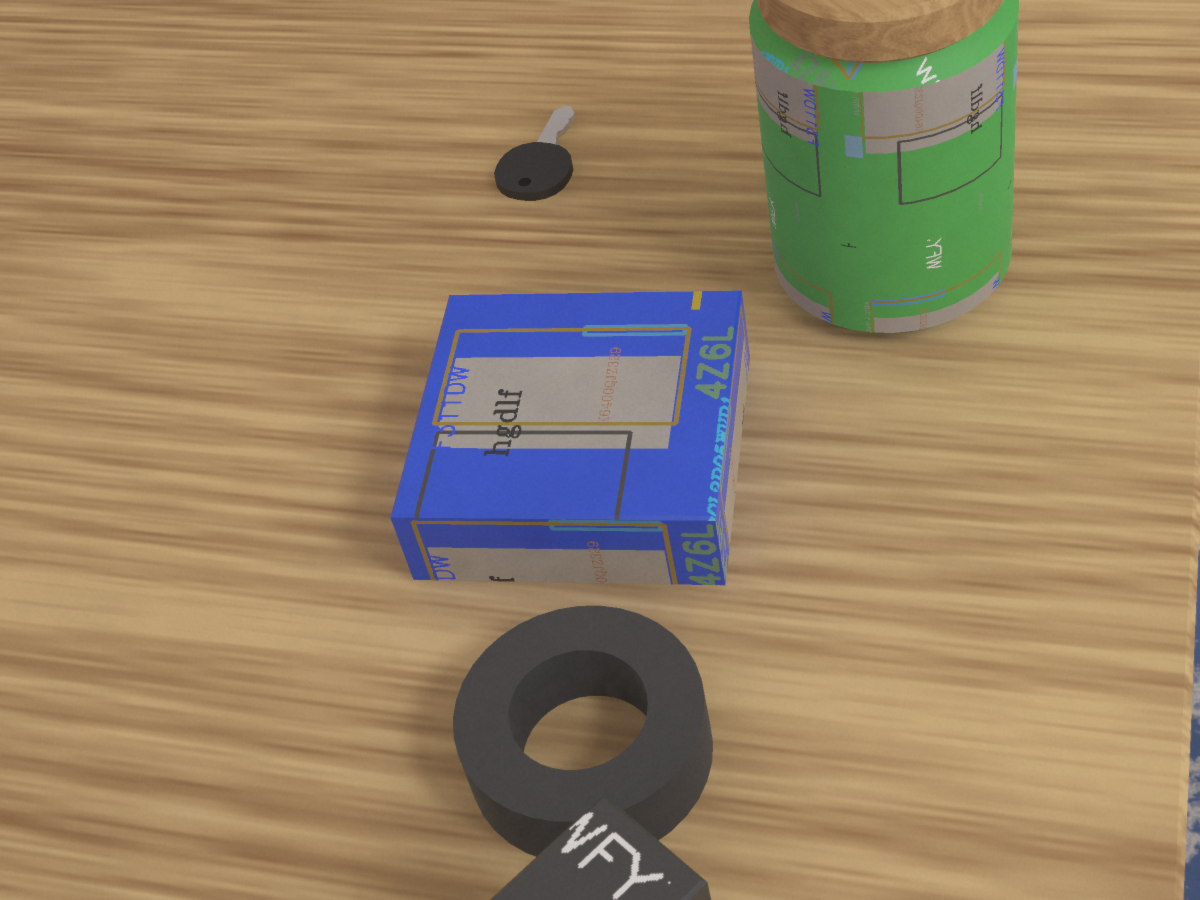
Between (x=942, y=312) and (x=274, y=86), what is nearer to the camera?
(x=942, y=312)

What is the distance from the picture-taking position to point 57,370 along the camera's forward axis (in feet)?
1.761

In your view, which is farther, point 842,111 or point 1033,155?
point 1033,155

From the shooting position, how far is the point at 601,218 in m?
0.546

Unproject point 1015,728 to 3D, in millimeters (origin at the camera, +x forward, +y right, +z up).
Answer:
(409, 94, -63)

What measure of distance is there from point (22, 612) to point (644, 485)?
0.172 meters

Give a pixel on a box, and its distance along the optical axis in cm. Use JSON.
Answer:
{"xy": [578, 440], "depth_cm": 45.0}

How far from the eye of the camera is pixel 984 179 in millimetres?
458

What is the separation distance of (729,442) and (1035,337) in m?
0.096

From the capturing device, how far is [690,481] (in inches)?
17.15

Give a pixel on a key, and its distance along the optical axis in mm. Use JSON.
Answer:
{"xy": [538, 163], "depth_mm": 562}

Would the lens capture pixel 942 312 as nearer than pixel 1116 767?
No

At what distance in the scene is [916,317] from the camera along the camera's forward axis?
48.3 cm

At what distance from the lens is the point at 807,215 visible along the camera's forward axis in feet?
1.537

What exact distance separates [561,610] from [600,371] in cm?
7.1

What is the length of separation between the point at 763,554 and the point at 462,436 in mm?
82

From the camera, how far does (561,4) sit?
0.623m

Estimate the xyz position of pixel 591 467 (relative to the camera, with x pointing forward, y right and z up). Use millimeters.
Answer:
(443, -2, -4)

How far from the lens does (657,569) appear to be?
0.445 m
